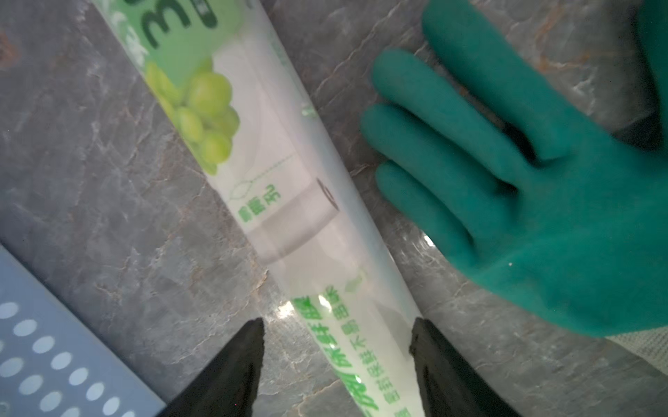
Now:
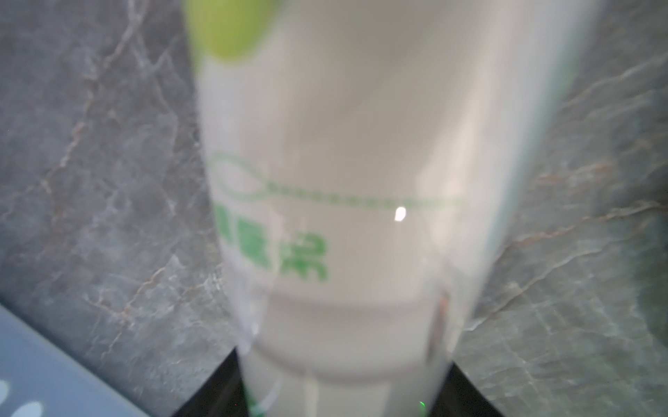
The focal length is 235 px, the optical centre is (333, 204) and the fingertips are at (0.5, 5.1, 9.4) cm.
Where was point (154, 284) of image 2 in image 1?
[127, 268]
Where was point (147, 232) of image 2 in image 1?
[118, 234]
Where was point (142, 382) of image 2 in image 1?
[133, 349]
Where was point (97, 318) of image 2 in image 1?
[101, 298]
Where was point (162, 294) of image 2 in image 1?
[132, 275]
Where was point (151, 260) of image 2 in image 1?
[122, 252]
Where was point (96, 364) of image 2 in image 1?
[106, 337]
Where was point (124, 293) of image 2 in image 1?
[113, 278]
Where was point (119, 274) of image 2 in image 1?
[108, 264]
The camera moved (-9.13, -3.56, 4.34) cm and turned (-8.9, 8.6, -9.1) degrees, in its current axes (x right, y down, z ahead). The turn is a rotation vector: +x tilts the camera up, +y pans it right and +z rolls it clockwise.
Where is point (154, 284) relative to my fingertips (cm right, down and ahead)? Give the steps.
In image 1: (127, 268)
Lens distortion: small
With the camera's turn undone = (127, 268) rotated by (8.9, -8.6, 9.1) degrees = (54, 197)
Shift in x = 54 − 154 = -100 px
Pixels from centre = 54 − 333 = -279 px
Depth = (focal length × move right − pixels from centre × move ahead) ÷ shift = (235 × (-9.13) − (-279) × 4.34) ÷ (-100) = (-2145.55 − (-1210.86)) ÷ (-100) = -934.69 ÷ (-100) = 9.3 cm
Right of the camera ≈ -7.1 cm
Down from the camera ≈ 3.0 cm
From the fingertips = (right, down, depth) − fingertips = (-7.1, 3.0, 9.3) − (0.5, 5.1, 9.4) = (-7.6, -2.1, -0.1) cm
Would the fingertips close on that exact spot? no
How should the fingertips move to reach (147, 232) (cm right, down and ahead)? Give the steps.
In image 1: (118, 234)
Lens distortion: small
With the camera's turn undone = (118, 234) rotated by (8.9, -8.6, 9.1) degrees = (42, 156)
Shift in x = 42 − 147 = -105 px
Pixels from centre = 42 − 333 = -291 px
Depth = (focal length × move right − pixels from centre × move ahead) ÷ shift = (235 × (-9.13) − (-291) × 4.34) ÷ (-105) = (-2145.55 − (-1262.94)) ÷ (-105) = -882.61 ÷ (-105) = 8.4 cm
Right of the camera = (x − centre x) × depth ÷ focal length = (147 − 333) × 8.4 ÷ 235 = -6.6 cm
Down from the camera = (y − centre y) × depth ÷ focal length = (232 − 204) × 8.4 ÷ 235 = 1.0 cm
From the fingertips = (right, down, depth) − fingertips = (-6.6, 1.0, 8.4) − (0.5, 5.1, 9.4) = (-7.1, -4.1, -1.0) cm
Would the fingertips close on that exact spot? no
